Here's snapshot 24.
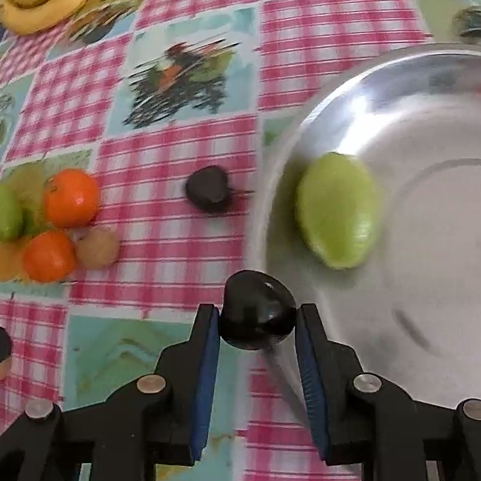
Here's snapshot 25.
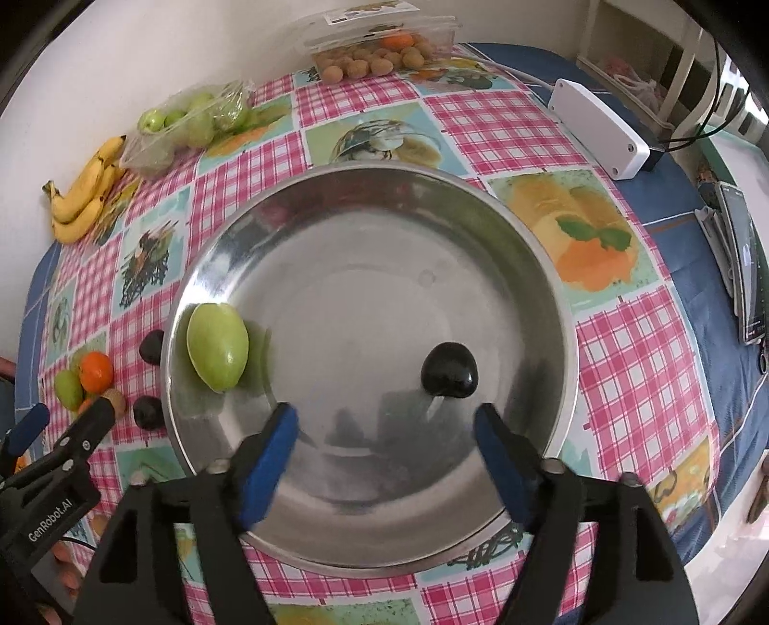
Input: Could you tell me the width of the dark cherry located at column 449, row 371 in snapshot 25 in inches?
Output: roughly 1.1 inches
